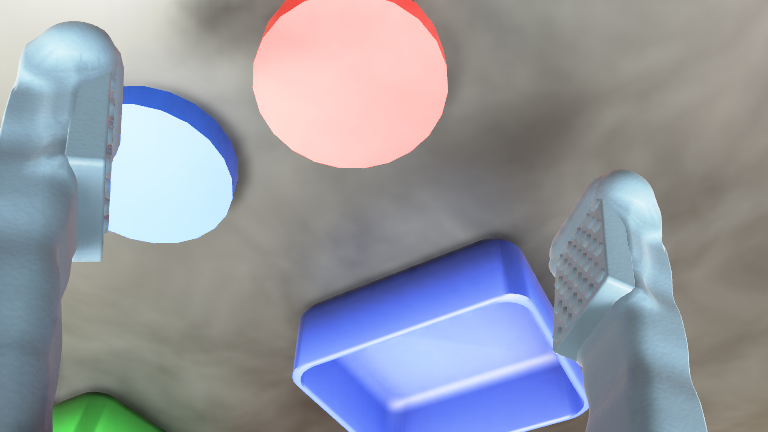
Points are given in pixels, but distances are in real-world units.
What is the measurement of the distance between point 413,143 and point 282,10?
0.051m

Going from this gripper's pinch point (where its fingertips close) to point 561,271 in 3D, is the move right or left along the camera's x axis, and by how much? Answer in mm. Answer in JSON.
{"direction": "right", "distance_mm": 45}

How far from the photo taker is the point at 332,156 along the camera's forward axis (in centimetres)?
17.5

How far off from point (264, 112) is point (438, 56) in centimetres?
5.0

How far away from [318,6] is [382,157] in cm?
4.7

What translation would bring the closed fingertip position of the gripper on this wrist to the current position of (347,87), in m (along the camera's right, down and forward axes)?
(-0.005, -0.021, 0.026)

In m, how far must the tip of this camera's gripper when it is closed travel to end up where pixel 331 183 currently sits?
0.061

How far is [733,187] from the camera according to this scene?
7.76 inches

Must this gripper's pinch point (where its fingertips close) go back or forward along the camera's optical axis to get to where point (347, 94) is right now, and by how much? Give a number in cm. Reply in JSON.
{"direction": "forward", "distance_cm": 2.7}

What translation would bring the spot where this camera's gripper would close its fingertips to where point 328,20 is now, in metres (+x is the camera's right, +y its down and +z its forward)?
(-0.009, -0.035, 0.014)

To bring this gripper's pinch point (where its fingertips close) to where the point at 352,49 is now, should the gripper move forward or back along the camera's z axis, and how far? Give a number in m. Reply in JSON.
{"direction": "forward", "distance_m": 0.019}

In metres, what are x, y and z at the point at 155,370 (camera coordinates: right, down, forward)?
(-0.098, 0.066, 0.259)

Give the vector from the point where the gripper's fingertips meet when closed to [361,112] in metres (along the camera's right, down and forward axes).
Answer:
(-0.001, -0.015, 0.031)

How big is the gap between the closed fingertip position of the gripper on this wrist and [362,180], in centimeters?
5.9

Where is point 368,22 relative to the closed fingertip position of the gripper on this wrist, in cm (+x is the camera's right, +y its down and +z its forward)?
(0.1, -3.4, 1.4)

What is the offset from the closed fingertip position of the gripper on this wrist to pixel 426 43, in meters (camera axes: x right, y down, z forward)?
(0.016, -0.030, 0.018)

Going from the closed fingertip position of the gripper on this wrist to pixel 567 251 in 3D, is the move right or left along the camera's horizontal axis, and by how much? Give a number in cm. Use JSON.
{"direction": "right", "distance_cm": 4.7}

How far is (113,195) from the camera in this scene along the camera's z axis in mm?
184

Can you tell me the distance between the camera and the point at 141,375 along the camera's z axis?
26.2 centimetres

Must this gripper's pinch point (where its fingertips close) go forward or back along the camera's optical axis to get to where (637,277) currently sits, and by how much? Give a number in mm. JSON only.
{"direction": "back", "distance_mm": 24}
